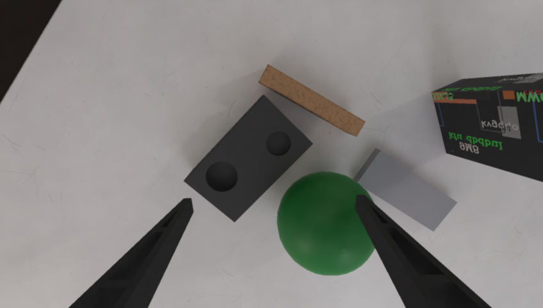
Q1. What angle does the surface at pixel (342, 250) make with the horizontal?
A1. Approx. 3°

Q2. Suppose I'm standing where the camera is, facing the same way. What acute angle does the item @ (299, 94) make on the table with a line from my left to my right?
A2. Approx. 29°

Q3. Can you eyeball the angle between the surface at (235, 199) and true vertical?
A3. Approx. 90°

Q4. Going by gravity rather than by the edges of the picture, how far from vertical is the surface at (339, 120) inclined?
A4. Approx. 90°

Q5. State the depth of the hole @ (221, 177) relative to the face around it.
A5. Approx. 0.3 inches

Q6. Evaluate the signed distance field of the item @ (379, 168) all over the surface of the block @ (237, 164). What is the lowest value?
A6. Approx. 2.1 inches

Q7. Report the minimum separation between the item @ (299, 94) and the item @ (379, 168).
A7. Approx. 1.1 inches

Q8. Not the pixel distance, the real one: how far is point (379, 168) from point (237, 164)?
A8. Approx. 4.3 inches

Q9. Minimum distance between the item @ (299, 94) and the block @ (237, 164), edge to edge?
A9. Approx. 0.2 inches

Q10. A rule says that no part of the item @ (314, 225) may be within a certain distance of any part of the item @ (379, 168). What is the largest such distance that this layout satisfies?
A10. Approx. 0.4 inches

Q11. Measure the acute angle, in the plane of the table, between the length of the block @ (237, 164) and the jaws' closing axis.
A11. Approx. 44°

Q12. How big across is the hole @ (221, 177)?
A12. Approx. 0.8 inches

